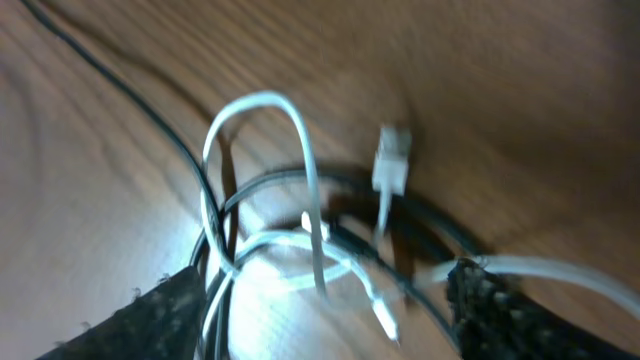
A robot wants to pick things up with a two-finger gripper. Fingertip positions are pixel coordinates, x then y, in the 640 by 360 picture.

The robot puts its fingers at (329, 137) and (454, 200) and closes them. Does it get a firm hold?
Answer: Yes

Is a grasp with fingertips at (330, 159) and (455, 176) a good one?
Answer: Yes

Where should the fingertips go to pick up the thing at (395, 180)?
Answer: [[351, 167], [430, 177]]

